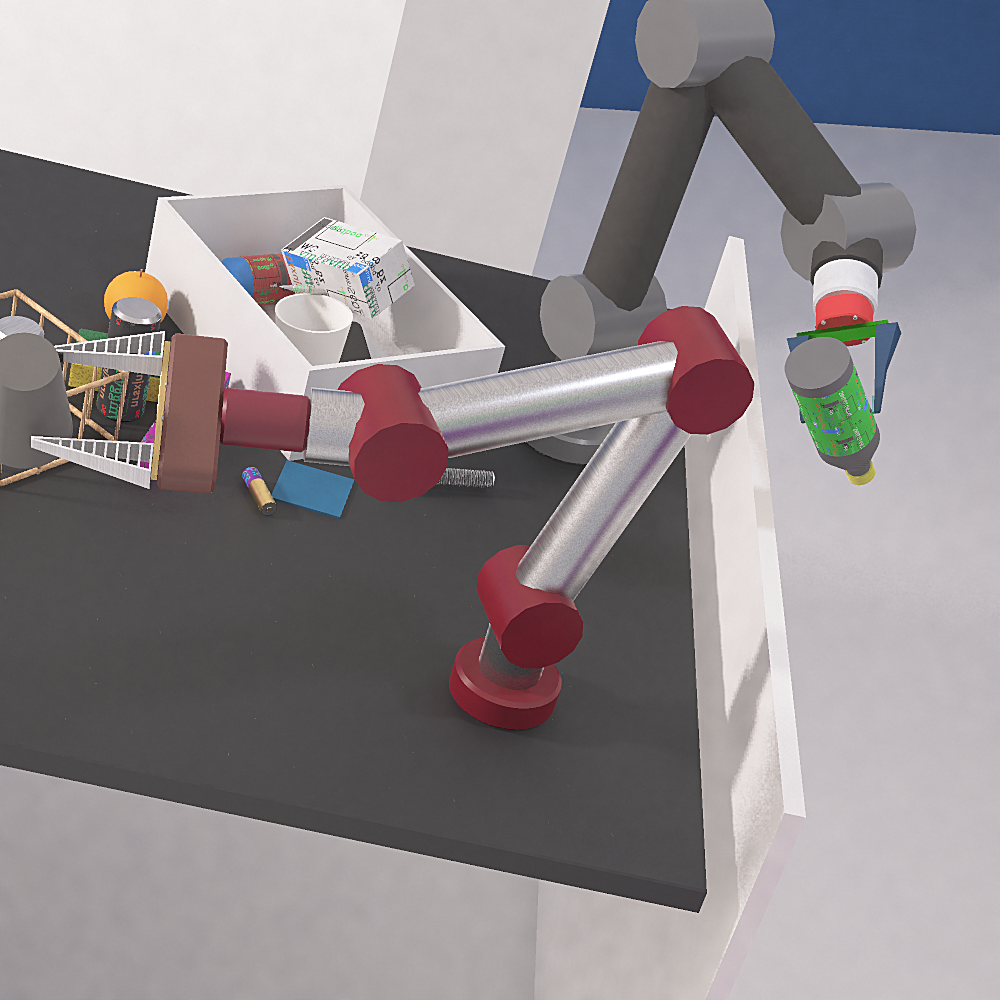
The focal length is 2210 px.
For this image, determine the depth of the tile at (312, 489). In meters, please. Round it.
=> 2.4 metres.
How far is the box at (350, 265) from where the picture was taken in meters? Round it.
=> 2.5 metres.
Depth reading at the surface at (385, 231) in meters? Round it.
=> 2.7 metres.
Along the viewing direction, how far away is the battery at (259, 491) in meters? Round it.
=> 2.4 metres.
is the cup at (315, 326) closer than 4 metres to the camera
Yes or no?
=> Yes.
